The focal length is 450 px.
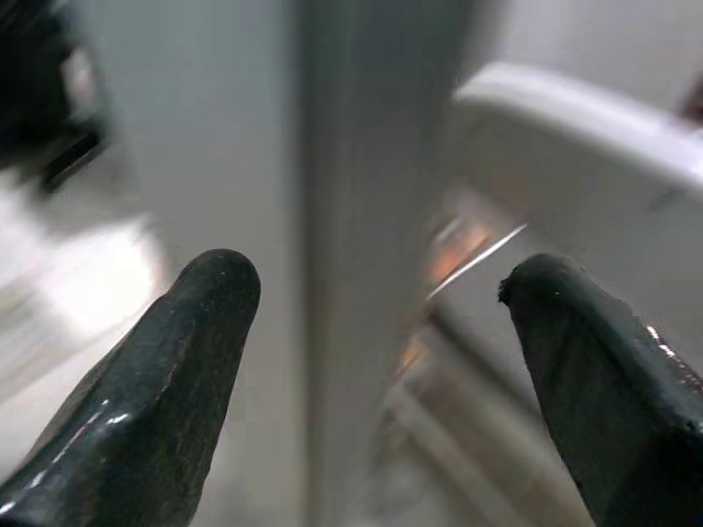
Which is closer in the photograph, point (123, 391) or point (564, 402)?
point (123, 391)

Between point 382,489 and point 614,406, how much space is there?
869mm

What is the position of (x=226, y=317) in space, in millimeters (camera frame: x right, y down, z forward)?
(-23, 11, 83)

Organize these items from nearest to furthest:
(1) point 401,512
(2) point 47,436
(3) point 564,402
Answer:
1. (2) point 47,436
2. (3) point 564,402
3. (1) point 401,512

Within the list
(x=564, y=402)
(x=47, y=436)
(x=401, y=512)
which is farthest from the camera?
(x=401, y=512)

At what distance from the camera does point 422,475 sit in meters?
0.839

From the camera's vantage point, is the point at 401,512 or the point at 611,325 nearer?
the point at 611,325

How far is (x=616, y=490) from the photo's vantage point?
65 millimetres

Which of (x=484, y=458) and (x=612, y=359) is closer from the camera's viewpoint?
(x=612, y=359)

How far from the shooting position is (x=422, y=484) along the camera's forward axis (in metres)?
0.832

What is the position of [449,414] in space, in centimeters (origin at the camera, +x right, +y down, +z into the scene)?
(19.8, 32.0, 89.9)

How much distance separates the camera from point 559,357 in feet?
0.259

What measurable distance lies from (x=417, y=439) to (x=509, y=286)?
0.854m

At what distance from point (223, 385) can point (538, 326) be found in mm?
62

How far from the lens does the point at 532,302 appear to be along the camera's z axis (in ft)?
0.298

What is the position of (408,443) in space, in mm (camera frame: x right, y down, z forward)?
(110, 366, 869)

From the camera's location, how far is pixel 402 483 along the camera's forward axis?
2.733 ft

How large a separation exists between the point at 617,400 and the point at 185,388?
0.062 m

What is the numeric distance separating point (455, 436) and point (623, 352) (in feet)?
2.942

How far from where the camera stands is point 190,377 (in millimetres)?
65

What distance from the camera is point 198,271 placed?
8.5 centimetres

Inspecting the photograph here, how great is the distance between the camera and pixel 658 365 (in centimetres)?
6.1
